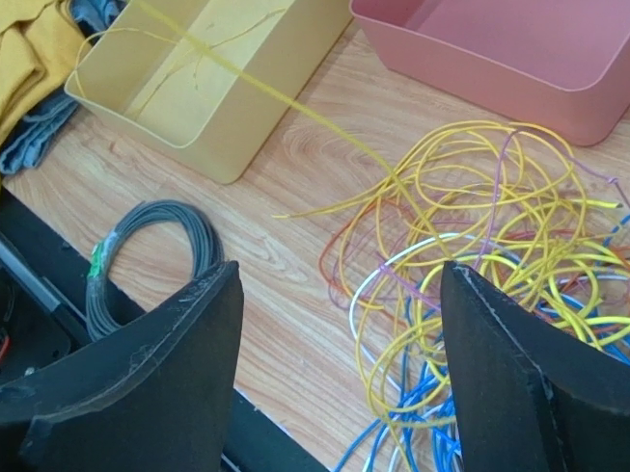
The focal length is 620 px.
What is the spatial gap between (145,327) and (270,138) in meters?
0.386

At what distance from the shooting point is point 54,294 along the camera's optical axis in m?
0.520

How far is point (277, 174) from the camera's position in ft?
1.508

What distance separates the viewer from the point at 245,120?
0.450m

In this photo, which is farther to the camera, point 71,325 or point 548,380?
point 71,325

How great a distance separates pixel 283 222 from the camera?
438 millimetres

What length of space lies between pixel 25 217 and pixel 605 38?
1.670ft

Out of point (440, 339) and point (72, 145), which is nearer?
point (440, 339)

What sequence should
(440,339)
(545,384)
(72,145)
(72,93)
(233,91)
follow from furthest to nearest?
(72,145), (72,93), (233,91), (440,339), (545,384)

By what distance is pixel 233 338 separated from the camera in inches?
5.57

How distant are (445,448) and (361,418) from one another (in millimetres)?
53

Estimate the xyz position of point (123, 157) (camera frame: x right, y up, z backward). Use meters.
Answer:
(-0.168, 0.069, -0.549)

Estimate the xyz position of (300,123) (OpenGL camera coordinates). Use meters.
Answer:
(-0.010, 0.086, -0.471)

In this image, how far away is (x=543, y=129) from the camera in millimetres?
365

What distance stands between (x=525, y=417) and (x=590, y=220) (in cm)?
29.3

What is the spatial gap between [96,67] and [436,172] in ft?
1.059

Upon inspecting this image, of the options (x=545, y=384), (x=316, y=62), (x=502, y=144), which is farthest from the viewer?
(x=316, y=62)

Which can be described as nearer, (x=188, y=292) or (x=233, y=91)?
(x=188, y=292)

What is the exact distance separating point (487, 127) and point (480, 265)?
0.315ft

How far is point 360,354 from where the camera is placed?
0.368 m

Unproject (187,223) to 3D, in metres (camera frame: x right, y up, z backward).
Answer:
(-0.093, 0.009, -0.465)

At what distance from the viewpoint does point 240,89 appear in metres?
0.436

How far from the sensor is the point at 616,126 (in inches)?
13.96
